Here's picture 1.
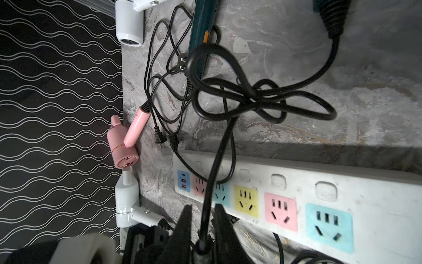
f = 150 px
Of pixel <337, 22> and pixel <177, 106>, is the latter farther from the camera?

yes

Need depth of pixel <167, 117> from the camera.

13.9 inches

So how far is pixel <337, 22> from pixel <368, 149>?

4.6 inches

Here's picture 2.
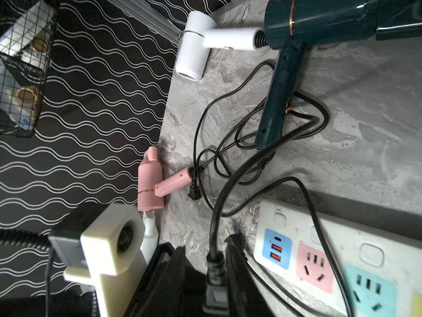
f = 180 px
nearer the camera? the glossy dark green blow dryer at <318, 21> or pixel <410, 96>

pixel <410, 96>

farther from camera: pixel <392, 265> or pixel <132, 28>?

pixel <132, 28>

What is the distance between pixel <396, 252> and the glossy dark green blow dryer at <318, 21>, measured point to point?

9.1 inches

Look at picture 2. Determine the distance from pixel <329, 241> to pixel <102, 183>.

21.5 inches

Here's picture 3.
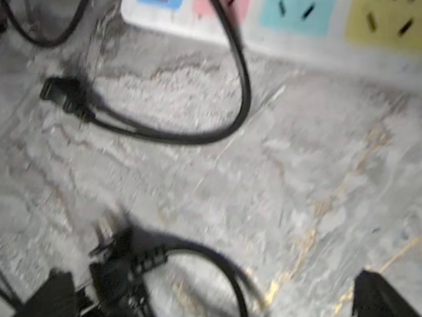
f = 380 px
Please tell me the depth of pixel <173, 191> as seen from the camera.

9.9 inches

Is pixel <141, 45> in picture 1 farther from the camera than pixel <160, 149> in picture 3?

yes

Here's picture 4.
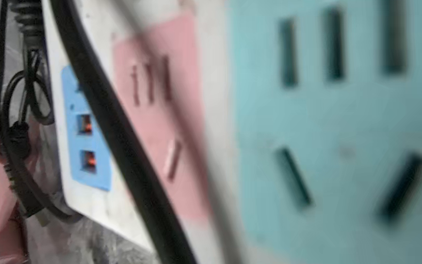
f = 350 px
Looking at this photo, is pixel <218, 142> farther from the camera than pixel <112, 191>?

no

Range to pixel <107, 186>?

3.7 inches

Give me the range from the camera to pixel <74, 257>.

9.3 inches

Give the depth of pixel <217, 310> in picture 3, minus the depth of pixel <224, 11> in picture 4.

7.4 inches

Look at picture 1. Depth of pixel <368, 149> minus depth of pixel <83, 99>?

-13.7 inches

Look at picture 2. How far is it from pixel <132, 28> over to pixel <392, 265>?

26.0 inches

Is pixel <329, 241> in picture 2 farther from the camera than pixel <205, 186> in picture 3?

no

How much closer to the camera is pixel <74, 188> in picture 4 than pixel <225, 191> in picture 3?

4.6 inches

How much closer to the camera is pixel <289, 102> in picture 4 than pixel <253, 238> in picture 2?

9.2 inches

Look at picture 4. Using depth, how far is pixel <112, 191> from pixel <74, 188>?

1.3 inches

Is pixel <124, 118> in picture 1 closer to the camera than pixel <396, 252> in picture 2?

no

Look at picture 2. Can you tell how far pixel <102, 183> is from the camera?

20.2 inches

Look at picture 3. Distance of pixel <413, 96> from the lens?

7.0 inches

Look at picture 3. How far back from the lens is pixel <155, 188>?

10.2 inches

